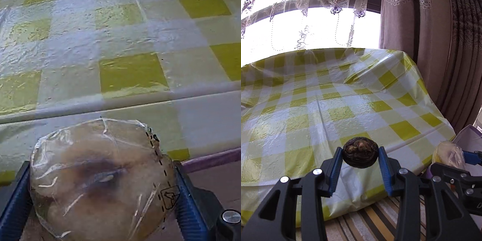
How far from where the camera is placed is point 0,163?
17.9 cm

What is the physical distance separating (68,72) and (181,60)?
0.353 ft

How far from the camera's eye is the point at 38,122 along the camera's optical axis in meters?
0.201

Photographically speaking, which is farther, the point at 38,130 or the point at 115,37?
the point at 115,37

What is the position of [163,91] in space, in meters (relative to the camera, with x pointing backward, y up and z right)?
(-0.209, 0.024, 0.036)

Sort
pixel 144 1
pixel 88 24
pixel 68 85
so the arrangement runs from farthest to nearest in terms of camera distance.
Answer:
pixel 144 1 > pixel 88 24 > pixel 68 85

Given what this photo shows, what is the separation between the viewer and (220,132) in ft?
0.585

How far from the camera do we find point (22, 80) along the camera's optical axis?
23.6 centimetres

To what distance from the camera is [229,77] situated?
21.1 centimetres

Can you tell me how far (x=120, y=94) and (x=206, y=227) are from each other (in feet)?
0.492

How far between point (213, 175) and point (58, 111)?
13.3 cm

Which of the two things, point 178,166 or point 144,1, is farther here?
point 144,1

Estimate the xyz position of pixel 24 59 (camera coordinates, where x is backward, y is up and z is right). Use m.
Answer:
(-0.258, 0.066, -0.105)

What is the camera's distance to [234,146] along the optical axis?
16.9cm

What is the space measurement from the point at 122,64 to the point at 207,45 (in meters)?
0.091

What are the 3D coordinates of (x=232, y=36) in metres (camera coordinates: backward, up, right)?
(-0.249, 0.090, 0.123)

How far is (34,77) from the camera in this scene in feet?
0.776

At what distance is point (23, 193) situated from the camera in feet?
0.315

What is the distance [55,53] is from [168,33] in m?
0.122

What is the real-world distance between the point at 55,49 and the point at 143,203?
21.4 centimetres

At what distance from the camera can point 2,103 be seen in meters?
0.219

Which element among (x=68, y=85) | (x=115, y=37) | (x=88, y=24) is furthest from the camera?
(x=88, y=24)
